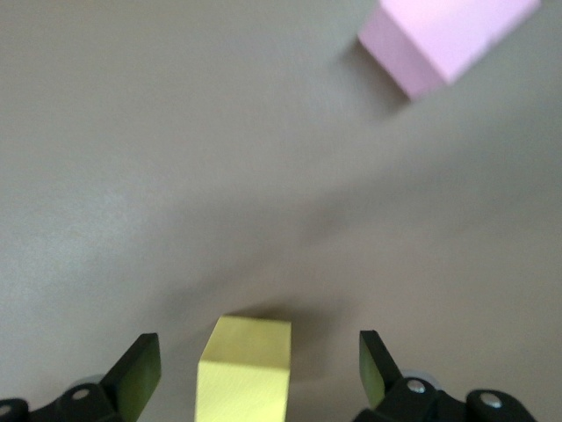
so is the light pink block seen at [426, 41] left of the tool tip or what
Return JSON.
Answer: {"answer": false}
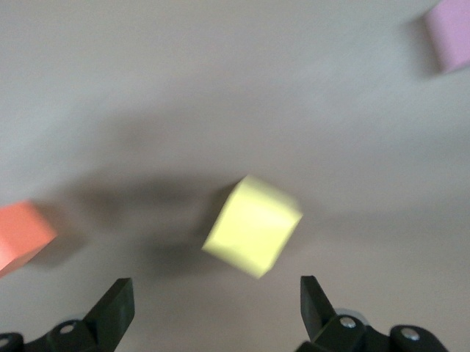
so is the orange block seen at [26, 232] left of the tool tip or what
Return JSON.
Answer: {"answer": true}
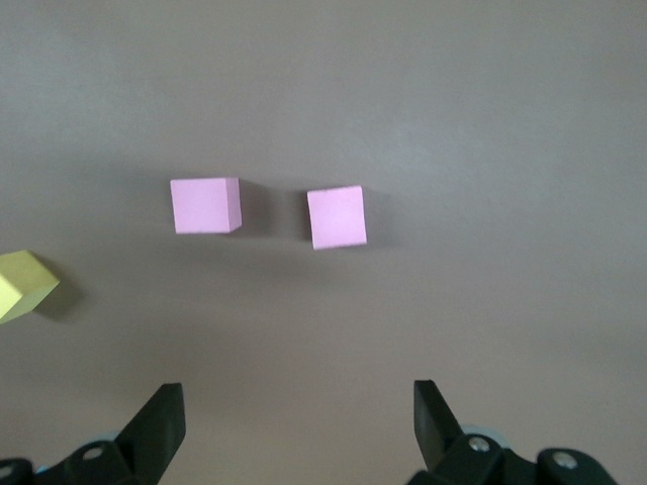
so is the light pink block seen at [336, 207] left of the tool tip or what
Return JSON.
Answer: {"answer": false}
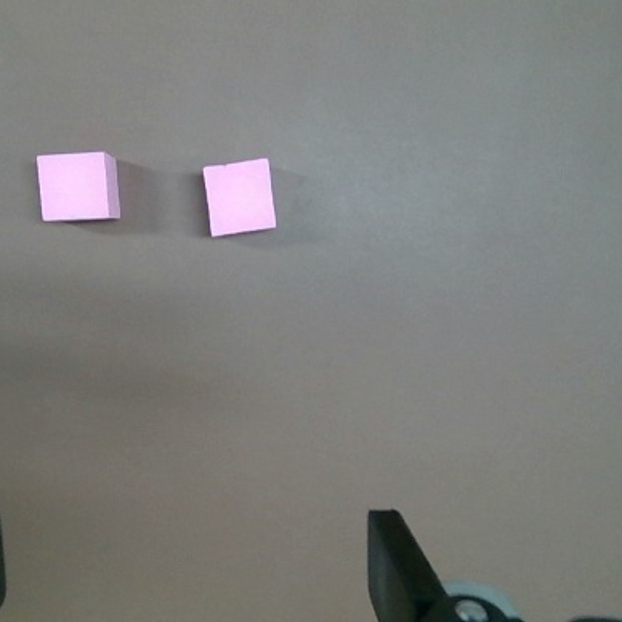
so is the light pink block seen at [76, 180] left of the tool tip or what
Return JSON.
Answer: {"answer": true}
